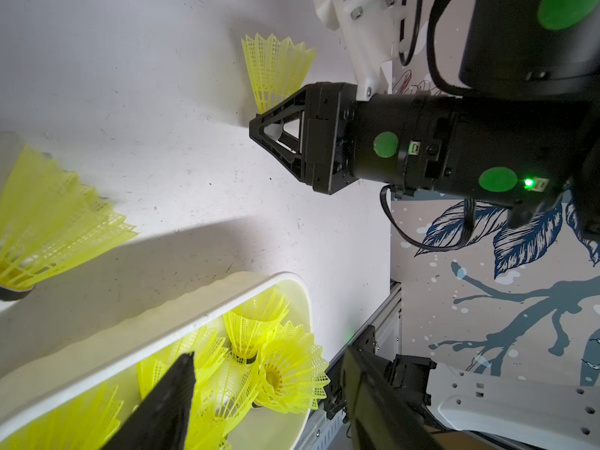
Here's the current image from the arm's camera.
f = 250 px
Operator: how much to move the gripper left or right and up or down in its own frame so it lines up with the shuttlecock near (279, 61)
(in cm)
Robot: right by 0.6, up by 10.3
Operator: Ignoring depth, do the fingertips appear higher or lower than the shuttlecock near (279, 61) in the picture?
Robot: lower
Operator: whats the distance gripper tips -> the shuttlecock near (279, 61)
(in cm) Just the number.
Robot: 20.4
